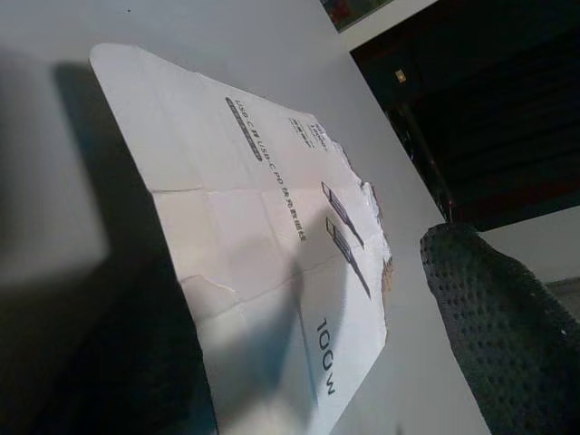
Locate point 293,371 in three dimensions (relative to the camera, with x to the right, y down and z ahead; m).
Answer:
(0.000, 0.036, 0.085)

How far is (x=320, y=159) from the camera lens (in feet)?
0.514

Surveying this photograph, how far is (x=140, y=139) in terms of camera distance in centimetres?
6.9

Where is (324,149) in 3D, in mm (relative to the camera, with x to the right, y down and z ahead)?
(15, -31, 169)

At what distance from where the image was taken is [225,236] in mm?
76

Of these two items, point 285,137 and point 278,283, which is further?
point 285,137

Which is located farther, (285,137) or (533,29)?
(533,29)

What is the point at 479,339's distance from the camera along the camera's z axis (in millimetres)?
73

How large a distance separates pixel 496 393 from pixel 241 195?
6.7 cm

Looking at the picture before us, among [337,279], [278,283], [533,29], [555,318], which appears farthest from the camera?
[533,29]

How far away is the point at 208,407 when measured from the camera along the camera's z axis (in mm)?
65

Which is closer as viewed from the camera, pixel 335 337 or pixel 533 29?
pixel 335 337

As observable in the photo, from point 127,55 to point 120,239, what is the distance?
0.040 m

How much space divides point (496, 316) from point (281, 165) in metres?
0.075

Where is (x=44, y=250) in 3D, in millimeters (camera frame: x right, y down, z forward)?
(-47, 6, 70)

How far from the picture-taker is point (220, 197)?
8.1cm

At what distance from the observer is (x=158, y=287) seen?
0.070 m

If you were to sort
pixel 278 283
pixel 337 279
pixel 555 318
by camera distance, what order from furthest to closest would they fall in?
pixel 337 279 > pixel 278 283 > pixel 555 318

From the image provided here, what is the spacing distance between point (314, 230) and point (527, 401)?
7.1 centimetres

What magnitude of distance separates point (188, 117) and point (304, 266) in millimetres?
50

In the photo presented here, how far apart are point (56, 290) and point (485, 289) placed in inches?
3.28

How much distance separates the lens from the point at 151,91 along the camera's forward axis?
7.8 cm

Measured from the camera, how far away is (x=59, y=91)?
0.084 m
